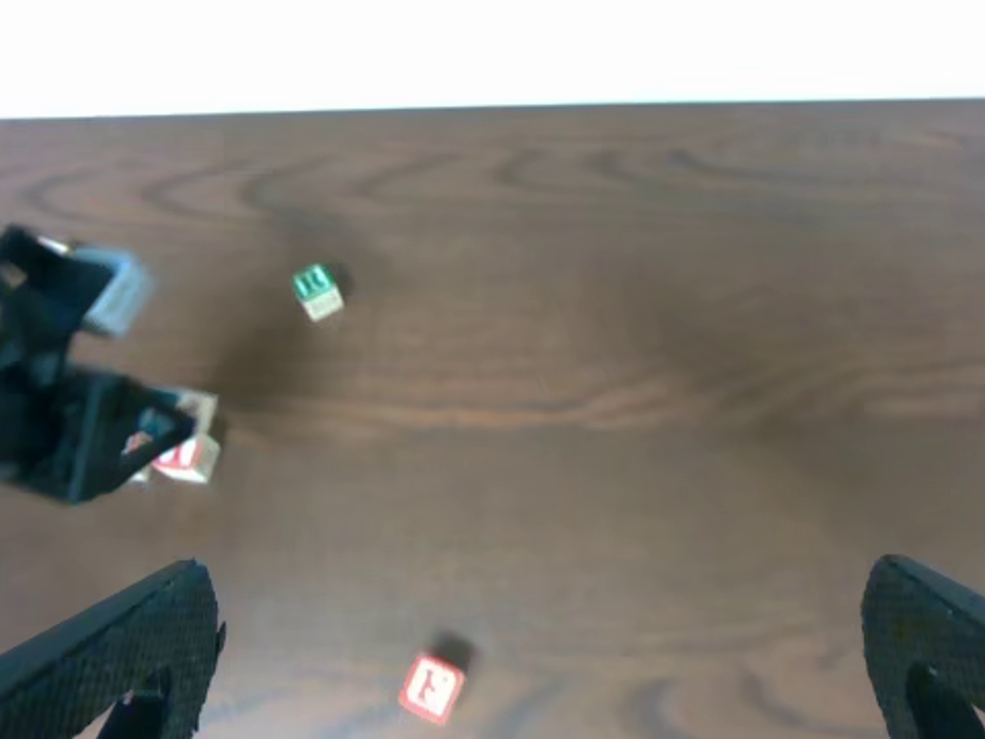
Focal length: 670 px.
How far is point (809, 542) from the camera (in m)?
0.484
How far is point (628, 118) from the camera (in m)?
0.669
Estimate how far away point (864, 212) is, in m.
0.618
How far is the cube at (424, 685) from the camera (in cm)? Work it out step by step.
Physical span ≈ 3.2 cm
Opposite edges: (408, 677), (454, 700)
Apparent span = √((454 − 408)² + (700 − 677)²) = 51 px
Distance = focal length × physical span ÷ apparent span = 670 × 3.2 ÷ 51 = 42.0 cm
